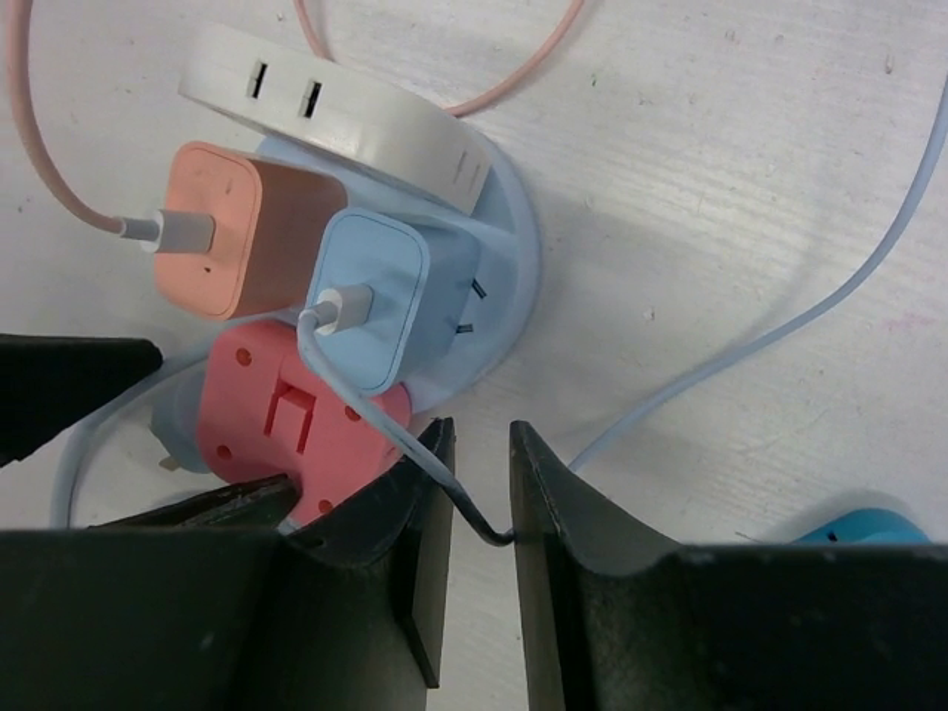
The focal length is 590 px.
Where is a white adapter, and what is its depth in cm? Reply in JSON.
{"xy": [277, 89], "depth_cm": 11.8}
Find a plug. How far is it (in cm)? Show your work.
Location: (271, 211)
Endpoints: (224, 319), (265, 160)
Span in pixels = √((265 − 224)² + (319 − 160)²) = 164 px
True span ≈ 4.1 cm
Depth = focal length × true span ÷ span in pixels = 590 × 4.1 ÷ 164 = 14.8 cm
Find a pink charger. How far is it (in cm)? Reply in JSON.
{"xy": [271, 418], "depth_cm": 18.2}
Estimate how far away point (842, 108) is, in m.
0.166
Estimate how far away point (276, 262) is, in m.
0.151
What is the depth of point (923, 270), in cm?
16.8
